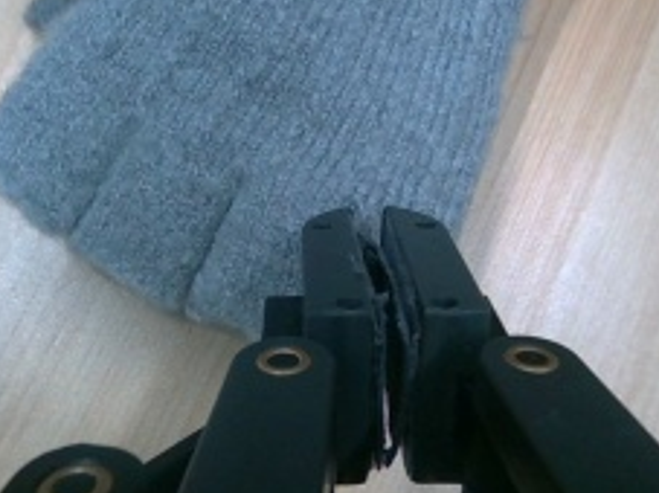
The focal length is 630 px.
[INFO] measured depth of point (492,253) (cm): 15
[INFO] measured depth of point (396,491) (cm): 13
[INFO] measured depth of point (306,102) (cm): 14
[INFO] measured depth of point (7,375) (cm): 13
[INFO] measured depth of point (396,91) (cm): 15
